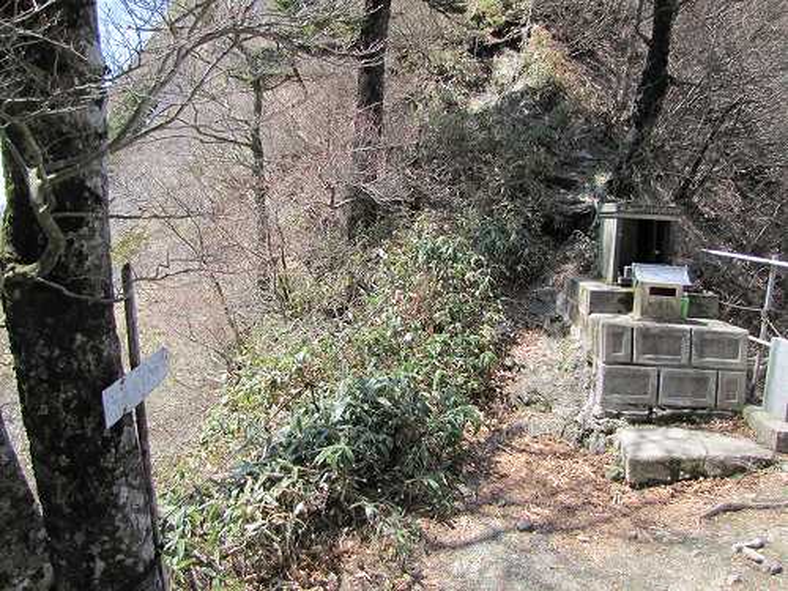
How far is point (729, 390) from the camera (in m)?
5.08
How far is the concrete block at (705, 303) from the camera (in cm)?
553.1
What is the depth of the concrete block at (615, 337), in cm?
513.3
